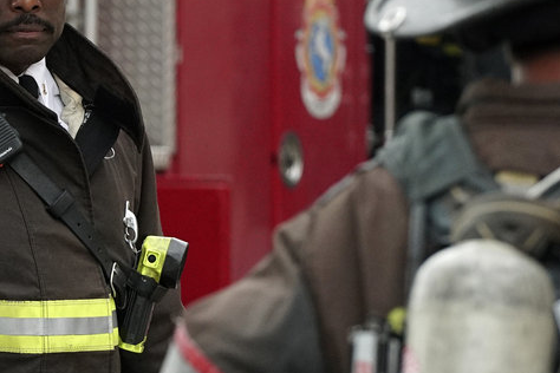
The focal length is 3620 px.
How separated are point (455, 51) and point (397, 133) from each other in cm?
1244

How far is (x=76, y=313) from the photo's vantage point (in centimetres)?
631

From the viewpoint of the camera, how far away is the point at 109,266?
6502 millimetres

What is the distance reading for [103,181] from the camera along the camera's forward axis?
6.63 meters

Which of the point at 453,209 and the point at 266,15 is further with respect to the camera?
the point at 266,15

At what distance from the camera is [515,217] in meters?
3.44

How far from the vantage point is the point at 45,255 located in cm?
626

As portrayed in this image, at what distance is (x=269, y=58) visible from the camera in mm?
12393

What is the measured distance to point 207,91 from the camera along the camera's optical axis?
464 inches

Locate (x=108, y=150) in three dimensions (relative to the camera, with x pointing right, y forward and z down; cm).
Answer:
(-32, 671, -7)

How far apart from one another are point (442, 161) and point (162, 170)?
7581 mm

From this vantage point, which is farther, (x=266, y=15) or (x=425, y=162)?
(x=266, y=15)

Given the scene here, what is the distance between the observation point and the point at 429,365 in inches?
134

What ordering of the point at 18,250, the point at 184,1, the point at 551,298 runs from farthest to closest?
the point at 184,1 → the point at 18,250 → the point at 551,298

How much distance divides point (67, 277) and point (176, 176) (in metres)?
5.04

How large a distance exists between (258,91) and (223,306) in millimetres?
8497

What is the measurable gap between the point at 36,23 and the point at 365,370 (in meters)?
3.02

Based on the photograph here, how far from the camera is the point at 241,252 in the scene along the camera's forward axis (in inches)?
475

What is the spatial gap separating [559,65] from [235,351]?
450 mm

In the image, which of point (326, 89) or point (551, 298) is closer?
point (551, 298)

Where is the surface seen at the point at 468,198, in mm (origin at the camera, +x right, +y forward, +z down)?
(190, 3660, 13)

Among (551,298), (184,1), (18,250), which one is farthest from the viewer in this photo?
(184,1)

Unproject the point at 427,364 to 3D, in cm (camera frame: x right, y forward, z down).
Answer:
(14, 341, 17)
